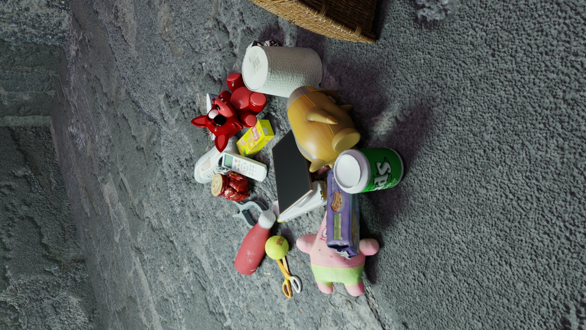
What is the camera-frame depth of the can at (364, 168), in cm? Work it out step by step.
Edges: (333, 174), (403, 163)
Physical size parallel to the image plane ≈ 14.4 cm
Size in pixels = √((403 - 333)² + (174 - 163)²) = 71 px
Focal length ≈ 420 px
Distance from the camera = focal length × physical size / size in pixels = 420 × 14.4 / 71 = 85.2 cm
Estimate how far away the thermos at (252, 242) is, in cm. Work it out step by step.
Edges: (270, 210), (241, 274)
Physical size parallel to the image plane ≈ 20.2 cm
Size in pixels = √((270 - 241)² + (274 - 210)²) = 70 px
Distance from the camera = focal length × physical size / size in pixels = 420 × 20.2 / 70 = 121.2 cm
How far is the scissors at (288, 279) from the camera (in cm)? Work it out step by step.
Edges: (281, 258), (298, 293)
Physical size parallel to the image plane ≈ 10.9 cm
Size in pixels = √((298 - 281)² + (293 - 258)²) = 39 px
Distance from the camera = focal length × physical size / size in pixels = 420 × 10.9 / 39 = 117.4 cm
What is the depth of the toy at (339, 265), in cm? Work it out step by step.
Edges: (296, 244), (362, 281)
Physical size parallel to the image plane ≈ 17.7 cm
Size in pixels = √((362 - 296)² + (281 - 244)²) = 76 px
Distance from the camera = focal length × physical size / size in pixels = 420 × 17.7 / 76 = 97.8 cm
